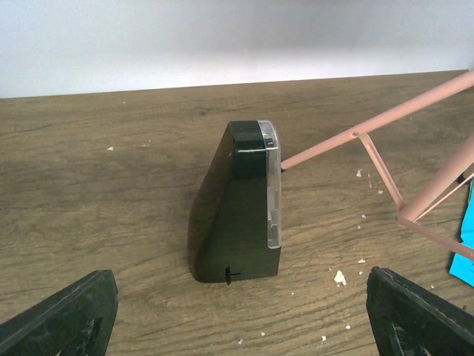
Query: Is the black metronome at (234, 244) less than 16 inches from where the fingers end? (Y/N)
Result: Y
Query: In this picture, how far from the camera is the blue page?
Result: The blue page sits about 15.3 inches away.
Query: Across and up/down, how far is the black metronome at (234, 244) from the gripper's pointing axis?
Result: Go 0.3 inches to the left and 4.4 inches down.
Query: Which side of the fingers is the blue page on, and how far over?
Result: About 11.8 inches to the right, I think.
